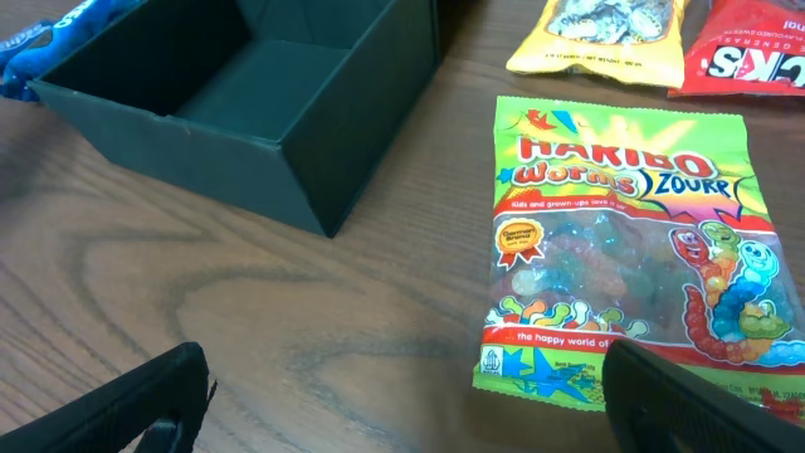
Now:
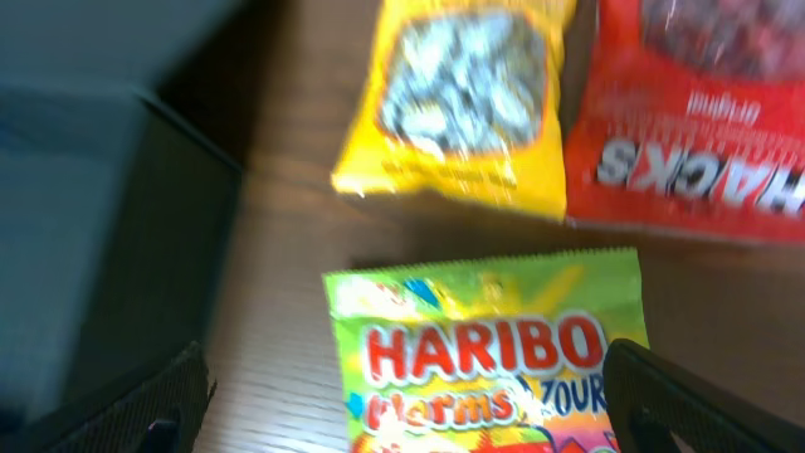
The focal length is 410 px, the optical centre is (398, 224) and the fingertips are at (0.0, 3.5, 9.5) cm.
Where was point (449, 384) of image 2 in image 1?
[584, 162]
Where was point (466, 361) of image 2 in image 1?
[597, 155]
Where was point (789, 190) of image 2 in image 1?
out of view
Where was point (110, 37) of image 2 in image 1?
out of view
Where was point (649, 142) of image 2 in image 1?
[752, 48]
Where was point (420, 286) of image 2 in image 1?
[564, 114]
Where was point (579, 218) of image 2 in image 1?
[693, 92]
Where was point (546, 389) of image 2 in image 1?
[664, 177]
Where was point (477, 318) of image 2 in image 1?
[607, 143]
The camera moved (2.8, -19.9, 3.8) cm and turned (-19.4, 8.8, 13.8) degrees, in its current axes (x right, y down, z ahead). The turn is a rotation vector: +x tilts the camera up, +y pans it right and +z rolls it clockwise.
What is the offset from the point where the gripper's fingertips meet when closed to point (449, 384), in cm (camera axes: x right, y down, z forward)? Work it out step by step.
In image 1: (584, 162)
Lens distortion: small
Corrected for the turn = (584, 162) rotated by (19.4, -8.8, -13.8) degrees = (493, -25)
Shift in y = -25 - 384 = -409 px
Pixels from centre = -25 - 224 = -249 px
Depth = (focal length · move down - pixels from centre · move ahead) / shift = (410 · (-19.9) - (-249) · 3.8) / (-409) = (-8159 - (-946.2)) / (-409) = -7212.8 / (-409) = 17.6 cm
Right of the camera = (x - centre x) · depth / focal length = (449 - 398) · 17.6 / 410 = 2.2 cm
Down from the camera = (y - centre y) · depth / focal length = (384 - 224) · 17.6 / 410 = 6.9 cm
Offset = (right, down, depth) - fingertips = (2.2, 6.9, 17.6) - (0.0, 3.5, 9.5) = (2.2, 3.4, 8.1) cm
If I closed now, would that point be between the fingertips? no
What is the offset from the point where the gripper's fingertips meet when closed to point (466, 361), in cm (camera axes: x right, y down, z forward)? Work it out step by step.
In image 1: (597, 155)
Lens distortion: small
Corrected for the turn = (597, 155) rotated by (19.4, -8.8, -13.8) degrees = (505, -37)
Shift in y = -37 - 361 = -398 px
Pixels from centre = -37 - 224 = -261 px
Depth = (focal length · move down - pixels from centre · move ahead) / shift = (410 · (-19.9) - (-261) · 3.8) / (-398) = (-8159 - (-991.8)) / (-398) = -7167.2 / (-398) = 18.0 cm
Right of the camera = (x - centre x) · depth / focal length = (466 - 398) · 18.0 / 410 = 3.0 cm
Down from the camera = (y - centre y) · depth / focal length = (361 - 224) · 18.0 / 410 = 6.0 cm
Offset = (right, down, depth) - fingertips = (3.0, 6.0, 18.0) - (0.0, 3.5, 9.5) = (3.0, 2.5, 8.5) cm
If I closed now, would that point be between the fingertips? no
